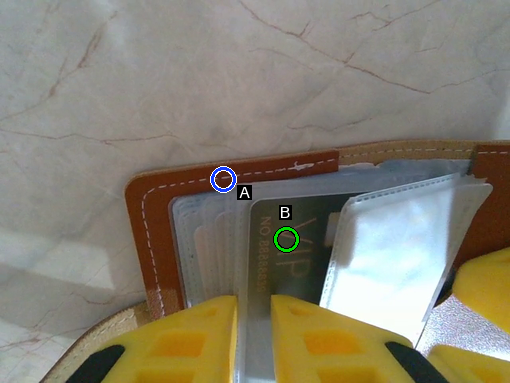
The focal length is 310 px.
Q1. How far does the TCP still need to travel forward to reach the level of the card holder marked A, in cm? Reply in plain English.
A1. It's 0.6 centimetres.

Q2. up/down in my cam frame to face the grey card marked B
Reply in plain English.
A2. Move the hand up.

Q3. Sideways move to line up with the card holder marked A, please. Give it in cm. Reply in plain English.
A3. Roughly 0.8 centimetres left for the card holder marked A.

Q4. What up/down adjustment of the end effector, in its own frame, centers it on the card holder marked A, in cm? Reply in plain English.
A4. The card holder marked A is 4.0 centimetres up.

